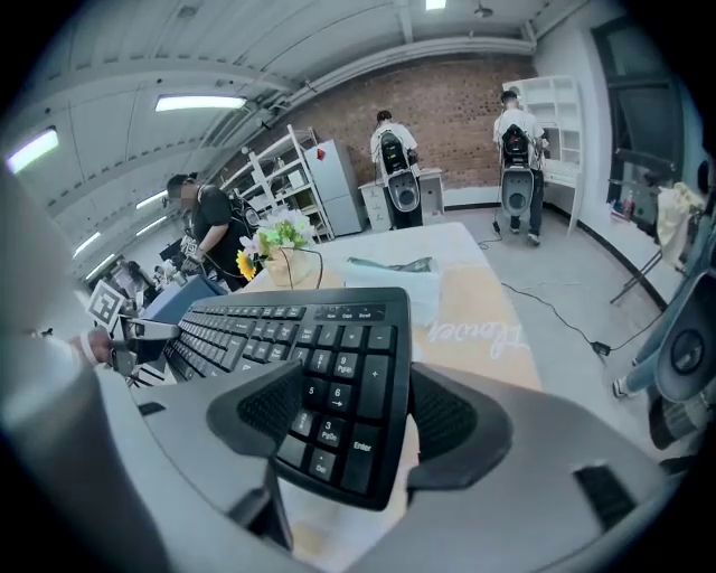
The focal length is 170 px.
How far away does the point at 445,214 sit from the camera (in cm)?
253.0

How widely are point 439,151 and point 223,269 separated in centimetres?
318.4

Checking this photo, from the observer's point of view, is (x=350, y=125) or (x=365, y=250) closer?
(x=365, y=250)

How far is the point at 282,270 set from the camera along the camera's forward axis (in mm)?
390

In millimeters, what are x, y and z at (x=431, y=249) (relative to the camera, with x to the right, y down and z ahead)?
(176, -74, 374)

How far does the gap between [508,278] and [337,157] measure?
2553 millimetres

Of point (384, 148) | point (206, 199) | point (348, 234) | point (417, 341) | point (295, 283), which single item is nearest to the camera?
point (417, 341)

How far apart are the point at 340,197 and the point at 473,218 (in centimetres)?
207.5

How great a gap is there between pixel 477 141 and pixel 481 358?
127.66 inches

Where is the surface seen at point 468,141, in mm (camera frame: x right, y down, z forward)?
(1709, -2126, 1856)

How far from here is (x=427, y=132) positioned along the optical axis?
1980 millimetres

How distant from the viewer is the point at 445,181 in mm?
2376

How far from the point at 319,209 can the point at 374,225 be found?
3.161 ft

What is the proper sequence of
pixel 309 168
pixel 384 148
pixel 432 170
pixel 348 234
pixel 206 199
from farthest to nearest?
1. pixel 348 234
2. pixel 309 168
3. pixel 432 170
4. pixel 384 148
5. pixel 206 199

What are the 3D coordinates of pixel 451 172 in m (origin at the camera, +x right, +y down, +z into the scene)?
(1.543, -1.749, 2.258)

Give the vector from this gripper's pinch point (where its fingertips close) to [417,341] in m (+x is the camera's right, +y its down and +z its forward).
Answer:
(0.088, 0.028, 0.101)

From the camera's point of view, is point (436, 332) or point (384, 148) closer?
point (436, 332)

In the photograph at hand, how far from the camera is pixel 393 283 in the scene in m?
0.234

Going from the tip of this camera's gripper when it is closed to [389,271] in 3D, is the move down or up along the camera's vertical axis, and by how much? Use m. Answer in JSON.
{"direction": "up", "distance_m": 0.066}

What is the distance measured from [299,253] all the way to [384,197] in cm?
237.0

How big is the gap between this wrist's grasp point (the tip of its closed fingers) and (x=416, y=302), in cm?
14.7

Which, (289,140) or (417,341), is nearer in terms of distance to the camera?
(417,341)

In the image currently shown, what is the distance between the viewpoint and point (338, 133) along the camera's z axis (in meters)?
2.344

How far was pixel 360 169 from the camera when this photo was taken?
2663mm

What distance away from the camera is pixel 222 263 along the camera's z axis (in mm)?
1058

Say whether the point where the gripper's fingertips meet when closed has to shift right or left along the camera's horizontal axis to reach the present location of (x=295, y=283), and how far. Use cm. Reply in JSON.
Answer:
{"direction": "left", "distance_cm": 15.0}

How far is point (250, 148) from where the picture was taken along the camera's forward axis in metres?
2.797
